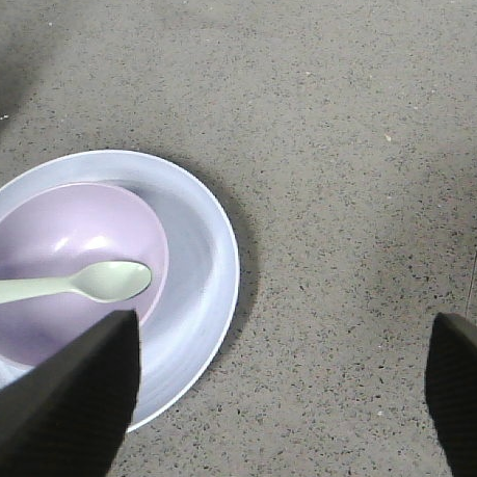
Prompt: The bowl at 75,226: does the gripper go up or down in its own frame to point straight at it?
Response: down

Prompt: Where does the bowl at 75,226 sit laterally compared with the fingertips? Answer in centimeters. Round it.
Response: 17cm left

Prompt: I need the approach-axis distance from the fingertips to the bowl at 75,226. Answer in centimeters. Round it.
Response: 29cm

